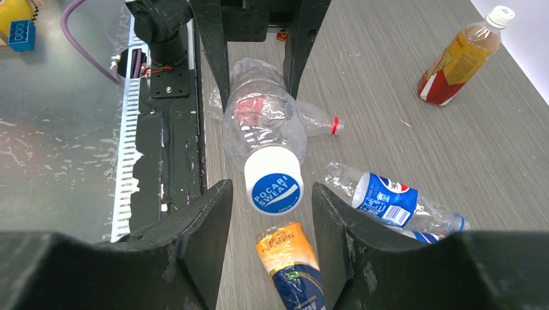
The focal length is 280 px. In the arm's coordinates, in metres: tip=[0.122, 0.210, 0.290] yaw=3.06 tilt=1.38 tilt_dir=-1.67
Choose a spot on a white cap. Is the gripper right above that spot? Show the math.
White cap: at (273, 179)
Where the gripper would land: (270, 187)
Gap right in the picture ≈ 0.000 m
Gap up in the picture ≈ -0.002 m
Picture right, in the arm's axes = (cos(yaw), sin(yaw)) = (cos(3.06), sin(3.06)) = (-0.997, 0.082)
Picture up, in the arm's axes = (-sin(yaw), cos(yaw)) = (-0.082, -0.997)
Move = gap right × picture right + gap up × picture up = 0.000 × (-0.997, 0.082) + (-0.002) × (-0.082, -0.997) = (0.000, 0.002) m
New position = tip + move = (0.122, 0.210) + (0.000, 0.002) = (0.122, 0.212) m
Distance to move = √(0.000² + 0.002²) = 0.002 m
Lined up (within 0.02 m)? 0.002 < 0.02, so yes
